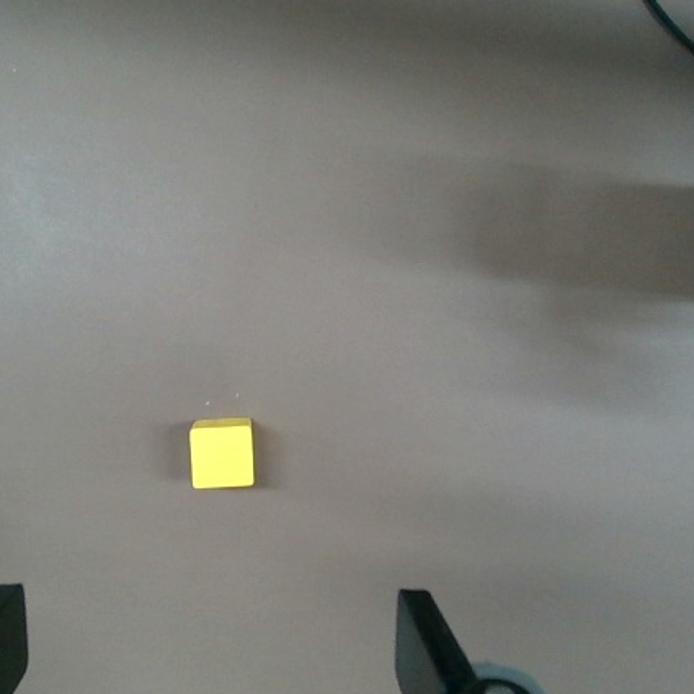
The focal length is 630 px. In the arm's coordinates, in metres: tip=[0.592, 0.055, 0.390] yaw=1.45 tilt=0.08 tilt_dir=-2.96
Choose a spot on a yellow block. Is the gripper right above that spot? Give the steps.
Yellow block: pixel (219, 441)
Where the gripper would land: (251, 430)
Error right in the image ≈ -0.026 m
Error up in the image ≈ -0.008 m
Image right, in the arm's axes = (cos(yaw), sin(yaw)) = (cos(1.45), sin(1.45)) = (0.121, 0.993)
Image up, in the arm's axes = (-sin(yaw), cos(yaw)) = (-0.993, 0.121)
Move = error right × image right + error up × image up = -0.026 × (0.121, 0.993) + (-0.008) × (-0.993, 0.121) = (0.005, -0.027) m
New position = tip + move = (0.592, 0.055) + (0.005, -0.027) = (0.597, 0.028) m
Distance to move = √(0.005² + (-0.027)²) = 0.027 m
Lined up (within 0.02 m)? 0.027 ≥ 0.02, so no
